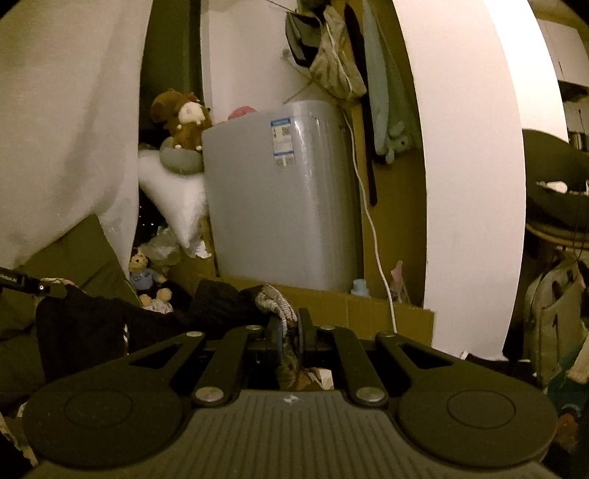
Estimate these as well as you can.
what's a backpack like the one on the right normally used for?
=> It's used for carrying belongings on your back.
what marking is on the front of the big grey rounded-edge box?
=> a blue and white label
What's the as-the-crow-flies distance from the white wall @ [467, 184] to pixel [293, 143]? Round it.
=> 47 cm
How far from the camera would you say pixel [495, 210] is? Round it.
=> 45 cm
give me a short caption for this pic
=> A black gripper in a cluttered room with bags, clothes and plush toys.
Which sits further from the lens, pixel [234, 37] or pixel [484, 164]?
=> Pixel [234, 37]
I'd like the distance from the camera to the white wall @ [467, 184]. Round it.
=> 47 cm
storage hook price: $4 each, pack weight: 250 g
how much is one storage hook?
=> Each storage hook costs $4.
